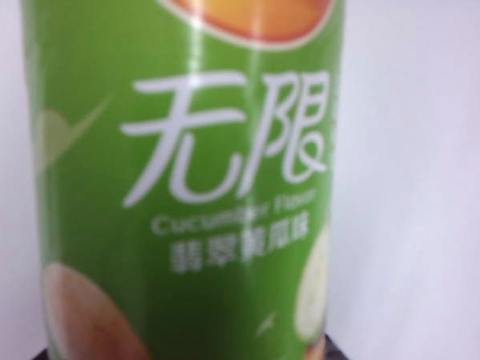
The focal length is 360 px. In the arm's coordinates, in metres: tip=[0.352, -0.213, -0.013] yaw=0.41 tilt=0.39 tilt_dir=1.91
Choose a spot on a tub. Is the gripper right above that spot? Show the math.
Tub: pixel (185, 160)
Spot straight below the gripper: (202, 289)
Offset right in the picture ≈ 0.000 m
Offset up in the picture ≈ 0.047 m
Picture right, in the arm's axes = (cos(yaw), sin(yaw)) = (cos(0.41), sin(0.41)) = (0.917, 0.399)
Picture up, in the arm's axes = (-sin(yaw), cos(yaw)) = (-0.399, 0.917)
Move = offset right × picture right + offset up × picture up = 0.000 × (0.917, 0.399) + 0.047 × (-0.399, 0.917) = (-0.019, 0.043) m
Goal = tip + move = (0.352, -0.213) + (-0.019, 0.043) = (0.333, -0.170) m
Length of the move = √((-0.019)² + 0.043²) = 0.047 m
Lined up (within 0.02 m)? 0.047 ≥ 0.02, so no
